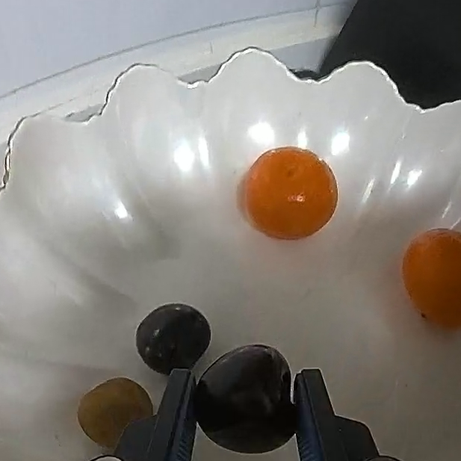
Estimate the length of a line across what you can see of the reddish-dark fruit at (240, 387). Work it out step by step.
Real size: about 2.8 cm
Edge pixels: (234, 349), (253, 453)
Size in pixels = sqrt((253 - 234)^2 + (453 - 349)^2) = 106 px
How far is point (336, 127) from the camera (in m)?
0.233
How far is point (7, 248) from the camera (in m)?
0.168
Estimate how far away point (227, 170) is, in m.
0.232
